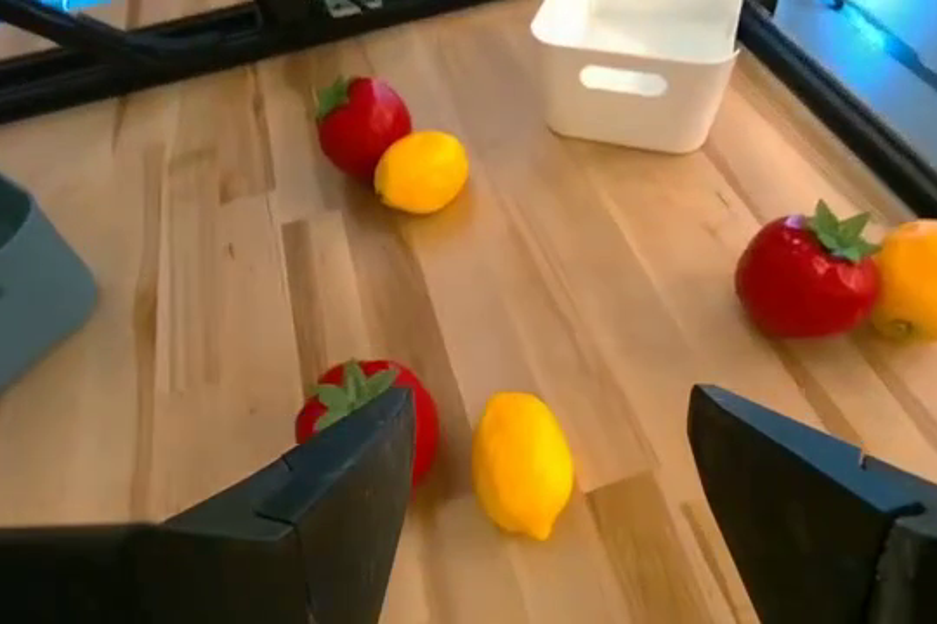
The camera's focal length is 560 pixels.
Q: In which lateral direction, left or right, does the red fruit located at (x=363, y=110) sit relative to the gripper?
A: left
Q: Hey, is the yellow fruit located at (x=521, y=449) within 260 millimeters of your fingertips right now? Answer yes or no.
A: Yes.
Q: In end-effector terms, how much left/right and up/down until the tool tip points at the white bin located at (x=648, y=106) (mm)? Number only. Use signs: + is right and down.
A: 82, -53
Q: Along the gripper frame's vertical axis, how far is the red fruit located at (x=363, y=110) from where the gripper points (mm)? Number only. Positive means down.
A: -51
